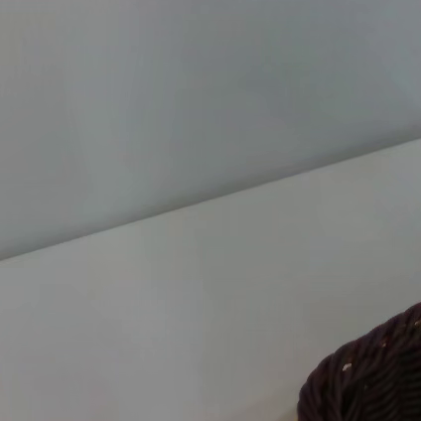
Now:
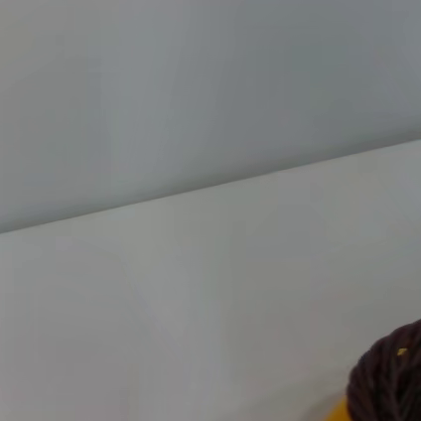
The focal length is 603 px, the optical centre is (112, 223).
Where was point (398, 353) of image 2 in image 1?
[343, 369]
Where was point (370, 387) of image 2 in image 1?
[318, 404]
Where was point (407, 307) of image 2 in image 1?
[365, 314]
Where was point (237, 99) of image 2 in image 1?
[196, 125]
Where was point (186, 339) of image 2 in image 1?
[161, 359]
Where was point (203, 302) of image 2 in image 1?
[175, 322]
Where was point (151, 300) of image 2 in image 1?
[126, 323]
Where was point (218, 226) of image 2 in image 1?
[186, 247]
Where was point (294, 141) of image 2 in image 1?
[253, 159]
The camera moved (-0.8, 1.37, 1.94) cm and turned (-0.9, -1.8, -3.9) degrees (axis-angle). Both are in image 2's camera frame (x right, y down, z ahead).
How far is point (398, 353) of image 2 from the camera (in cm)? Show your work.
Match in image 1: (343, 369)
Lens distortion: small
Corrected for the turn = (343, 369) rotated by (0.9, 1.8, 3.9) degrees = (354, 377)
Disparity in x = 354 - 398 = -44 px
Pixels from centre = 354 - 112 = 242 px
Depth = (focal length * move right - pixels from centre * move ahead) / disparity = (603 * (-0.8) - 242 * 1.94) / (-44) = (-482.4 - 469.48) / (-44) = -951.88 / (-44) = 21.6 cm
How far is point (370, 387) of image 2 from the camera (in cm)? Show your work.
Match in image 1: (318, 404)
Lens distortion: small
Corrected for the turn = (318, 404) rotated by (0.9, 1.8, 3.9) degrees = (326, 410)
Disparity in x = 326 - 370 = -44 px
Pixels from centre = 326 - 112 = 214 px
Depth = (focal length * move right - pixels from centre * move ahead) / disparity = (603 * (-0.8) - 214 * 1.94) / (-44) = (-482.4 - 415.16) / (-44) = -897.56 / (-44) = 20.4 cm
